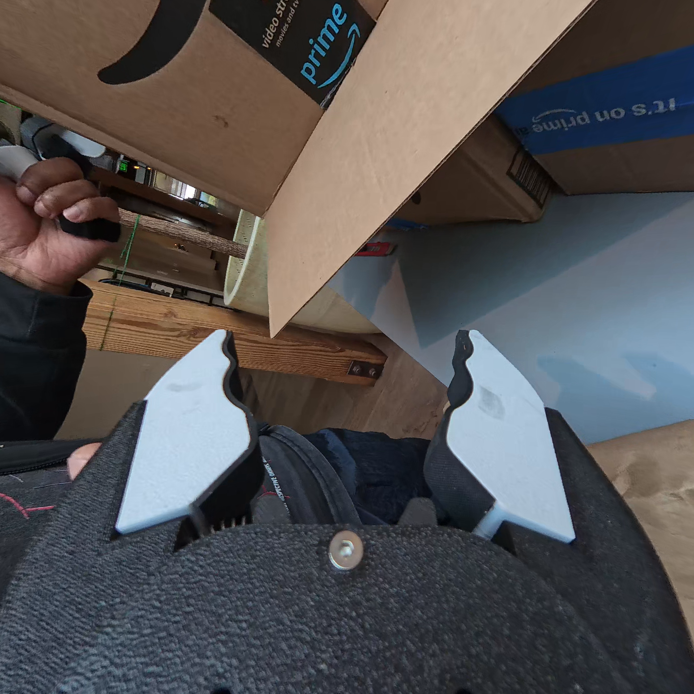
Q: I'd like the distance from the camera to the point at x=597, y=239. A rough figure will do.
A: ~27 centimeters
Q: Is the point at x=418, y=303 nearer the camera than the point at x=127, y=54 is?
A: no
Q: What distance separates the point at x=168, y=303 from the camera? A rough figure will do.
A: ~108 centimeters
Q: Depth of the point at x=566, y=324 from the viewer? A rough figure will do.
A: ~28 centimeters
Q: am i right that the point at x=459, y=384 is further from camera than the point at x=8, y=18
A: no
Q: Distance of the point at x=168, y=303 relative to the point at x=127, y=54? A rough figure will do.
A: ~99 centimeters
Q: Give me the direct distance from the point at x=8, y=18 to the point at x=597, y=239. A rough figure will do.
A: ~49 centimeters
